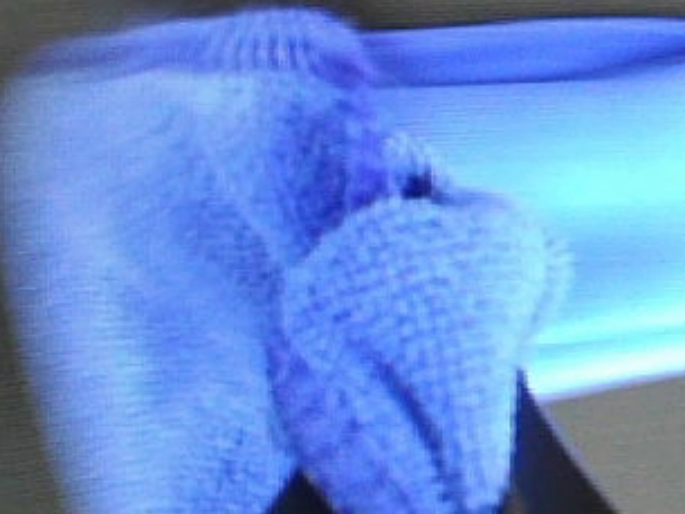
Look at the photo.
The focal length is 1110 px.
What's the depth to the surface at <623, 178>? 11.3 inches
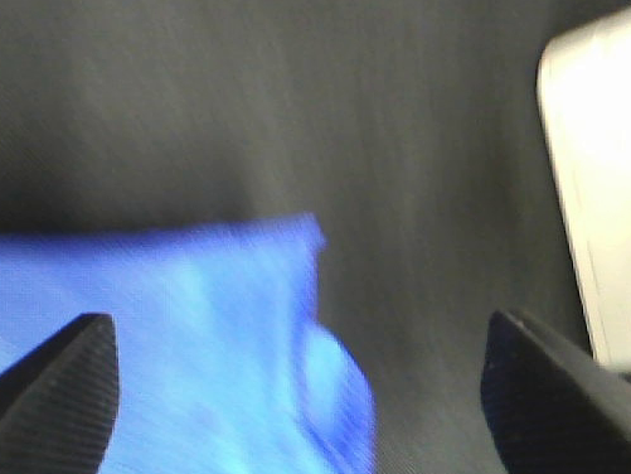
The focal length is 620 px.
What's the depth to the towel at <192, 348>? 9.8 inches
